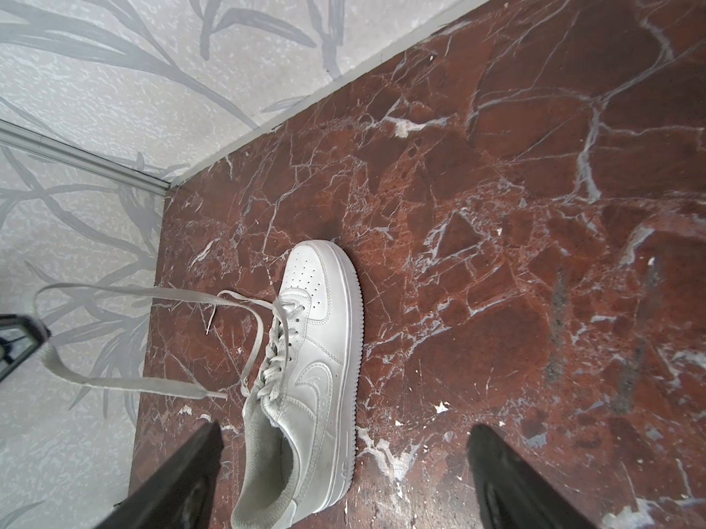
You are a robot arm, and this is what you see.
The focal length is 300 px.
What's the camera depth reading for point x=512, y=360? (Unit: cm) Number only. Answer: 26.4
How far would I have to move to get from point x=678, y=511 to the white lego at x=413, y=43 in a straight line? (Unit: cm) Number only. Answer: no white lego in view
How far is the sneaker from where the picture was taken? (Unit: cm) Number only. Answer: 31.2
